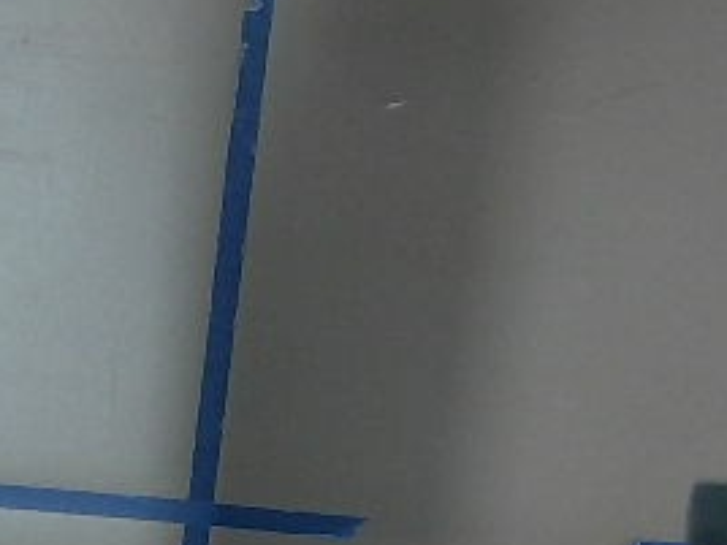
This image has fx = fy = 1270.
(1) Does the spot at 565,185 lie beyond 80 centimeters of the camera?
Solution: No
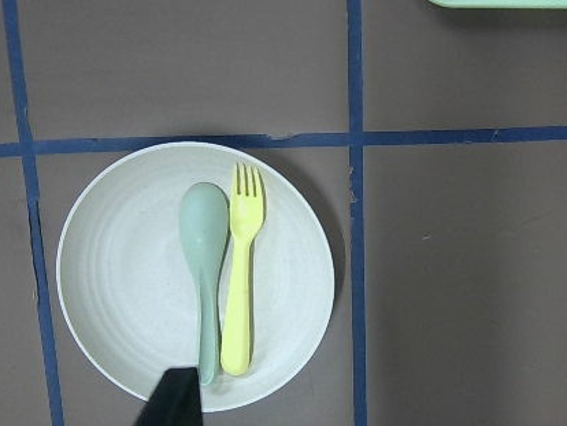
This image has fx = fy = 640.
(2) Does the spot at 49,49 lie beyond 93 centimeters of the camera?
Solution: No
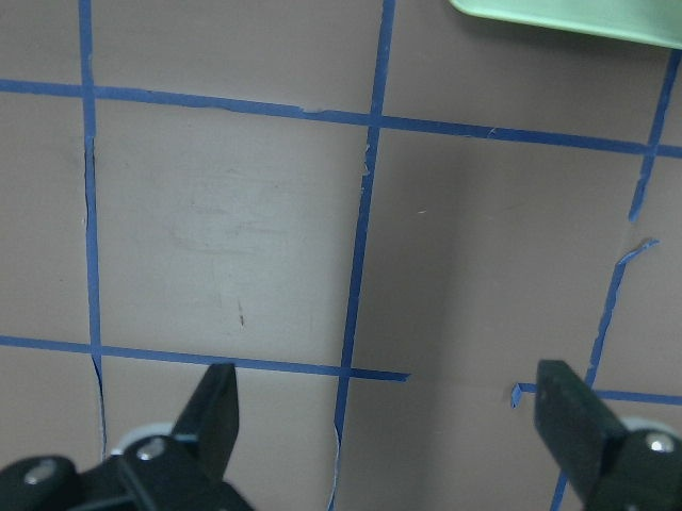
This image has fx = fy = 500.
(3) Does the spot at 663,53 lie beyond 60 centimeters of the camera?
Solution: No
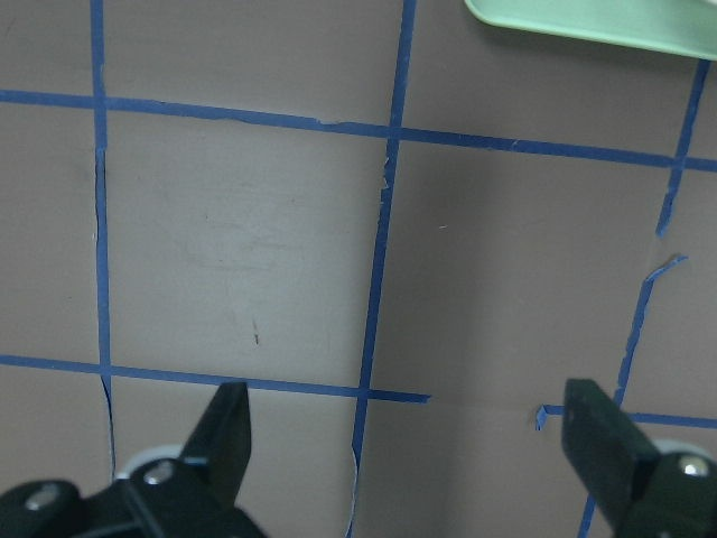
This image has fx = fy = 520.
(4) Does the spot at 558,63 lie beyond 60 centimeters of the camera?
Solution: No
